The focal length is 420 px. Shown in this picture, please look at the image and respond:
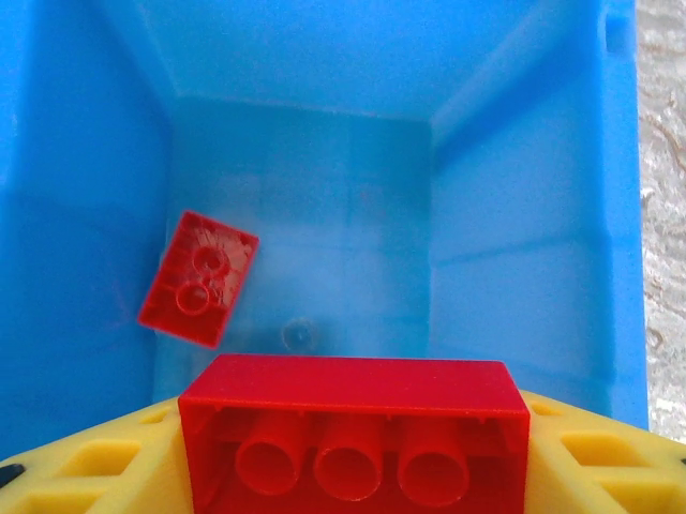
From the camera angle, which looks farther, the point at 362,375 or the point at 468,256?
the point at 468,256

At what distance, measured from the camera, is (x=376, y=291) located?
0.658ft

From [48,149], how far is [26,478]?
2.66 inches

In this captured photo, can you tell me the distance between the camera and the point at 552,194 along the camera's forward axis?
12.6 cm

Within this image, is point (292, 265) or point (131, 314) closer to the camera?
point (131, 314)

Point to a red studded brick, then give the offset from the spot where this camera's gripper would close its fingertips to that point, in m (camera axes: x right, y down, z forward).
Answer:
(354, 402), offset (0.001, -0.011, -0.023)

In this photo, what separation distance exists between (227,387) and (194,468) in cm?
1.5

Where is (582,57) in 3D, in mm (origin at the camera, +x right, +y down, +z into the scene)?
(66, -55, 114)

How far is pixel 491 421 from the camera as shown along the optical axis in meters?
0.07

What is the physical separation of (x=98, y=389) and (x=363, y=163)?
0.14 metres

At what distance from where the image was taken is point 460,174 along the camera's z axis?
183mm

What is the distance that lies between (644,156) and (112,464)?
0.943 feet

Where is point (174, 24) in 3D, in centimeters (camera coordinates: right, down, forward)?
(-6.0, -8.3, 14.7)

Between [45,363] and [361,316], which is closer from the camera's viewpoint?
[45,363]

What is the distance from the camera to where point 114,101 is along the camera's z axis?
0.408 feet

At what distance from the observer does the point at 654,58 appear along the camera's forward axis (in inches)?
9.73

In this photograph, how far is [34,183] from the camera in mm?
88

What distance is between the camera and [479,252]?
166 millimetres
